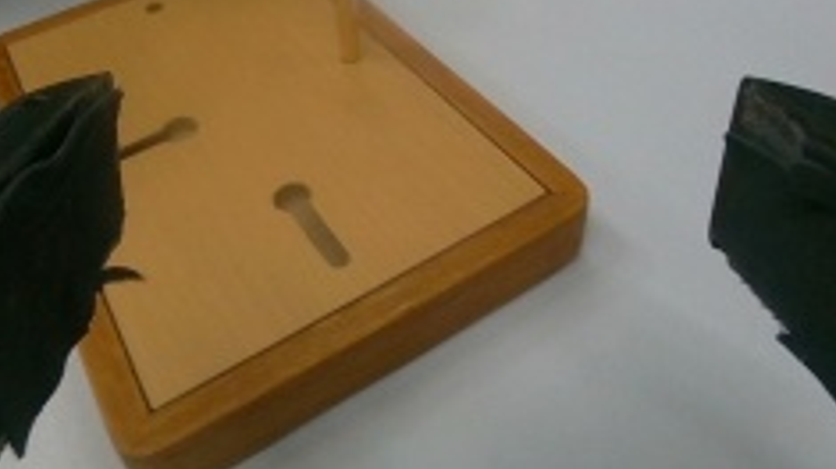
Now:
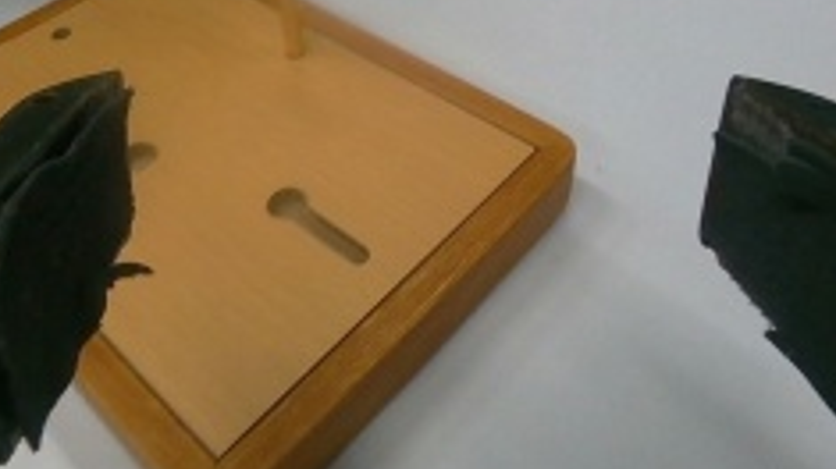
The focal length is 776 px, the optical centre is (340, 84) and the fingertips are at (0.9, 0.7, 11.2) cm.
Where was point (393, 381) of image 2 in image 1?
[360, 377]
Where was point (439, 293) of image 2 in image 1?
[402, 310]
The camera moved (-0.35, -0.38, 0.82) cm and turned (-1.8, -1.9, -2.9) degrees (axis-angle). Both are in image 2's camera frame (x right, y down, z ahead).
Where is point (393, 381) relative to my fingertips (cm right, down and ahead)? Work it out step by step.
Match in image 1: (360, 377)
Lens distortion: small
With the camera's turn undone = (360, 377) rotated by (1.8, 1.9, 2.9) degrees = (371, 351)
Disparity in y = 351 − 381 = -30 px
Pixels from centre = 351 − 84 = 267 px
Depth = (focal length × move down − pixels from centre × move ahead) ÷ disparity = (776 × (-0.38) − 267 × 0.82) ÷ (-30) = (-294.88 − 218.94) ÷ (-30) = -513.82 ÷ (-30) = 17.1 cm
Right of the camera = (x − centre x) × depth ÷ focal length = (393 − 340) × 17.1 ÷ 776 = 1.2 cm
Down from the camera = (y − centre y) × depth ÷ focal length = (381 − 84) × 17.1 ÷ 776 = 6.5 cm
From the fingertips = (right, down, depth) − fingertips = (1.2, 6.5, 17.1) − (0.9, 0.7, 11.2) = (0.3, 5.8, 5.9) cm
Between the fingers? no
